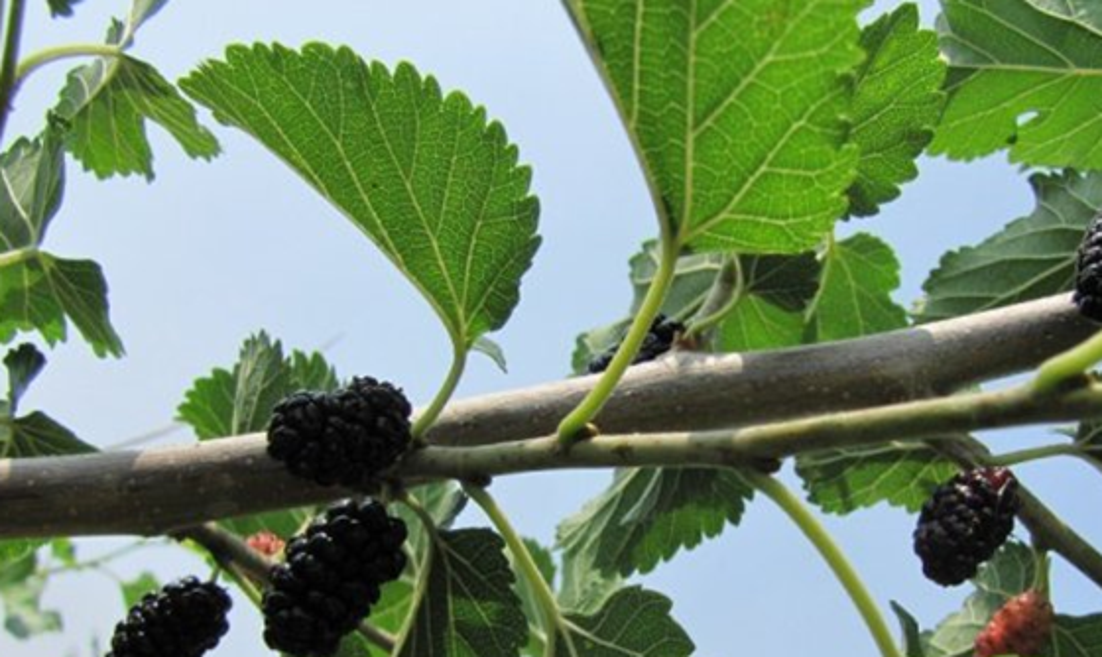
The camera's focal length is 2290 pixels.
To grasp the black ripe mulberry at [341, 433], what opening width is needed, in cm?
Around 1.4 cm, I'd say.

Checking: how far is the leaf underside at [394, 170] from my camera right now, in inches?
Close to 13.4 in.

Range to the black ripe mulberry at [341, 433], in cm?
It's about 33.2 cm away.

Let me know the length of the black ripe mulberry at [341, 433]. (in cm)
I'd say 2.1 cm.

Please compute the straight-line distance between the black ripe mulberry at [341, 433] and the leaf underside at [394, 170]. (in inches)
Best guess: 1.6 in.

